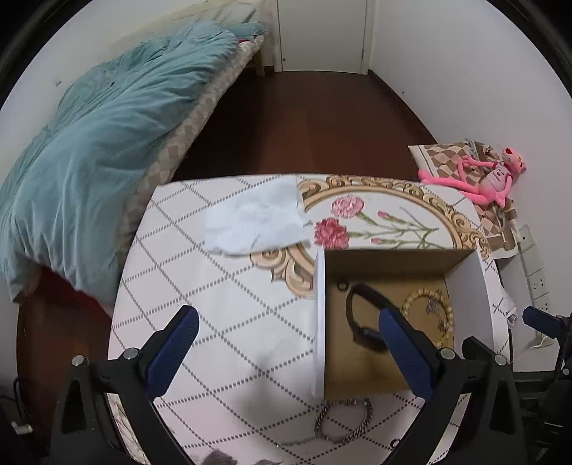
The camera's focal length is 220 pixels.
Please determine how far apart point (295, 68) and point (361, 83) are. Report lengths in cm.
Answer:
65.4cm
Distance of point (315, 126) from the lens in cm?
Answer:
111.0cm
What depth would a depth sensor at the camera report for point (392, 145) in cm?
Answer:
103.3cm
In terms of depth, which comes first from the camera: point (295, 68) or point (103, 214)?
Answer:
point (103, 214)
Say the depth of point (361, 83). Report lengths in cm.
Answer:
149.7cm
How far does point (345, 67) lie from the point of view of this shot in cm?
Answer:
157.1cm
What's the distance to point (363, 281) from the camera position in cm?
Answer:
22.5cm
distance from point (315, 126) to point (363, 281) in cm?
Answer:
113.0cm
